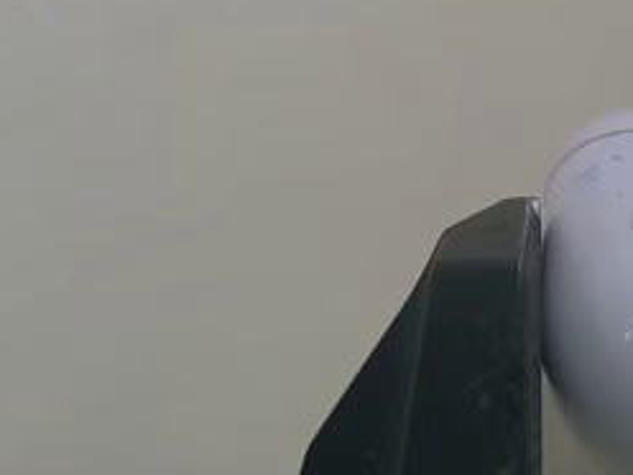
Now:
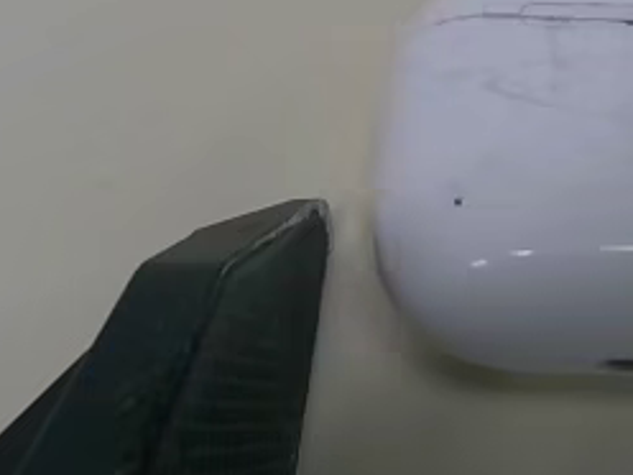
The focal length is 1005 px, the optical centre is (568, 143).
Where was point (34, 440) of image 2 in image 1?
on the gripper
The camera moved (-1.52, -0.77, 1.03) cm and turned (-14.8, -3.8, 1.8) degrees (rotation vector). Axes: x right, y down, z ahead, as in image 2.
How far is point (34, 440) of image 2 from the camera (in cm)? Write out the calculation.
Match in image 1: it moves with the camera, so can't triangulate
Depth ≈ 6.1 cm
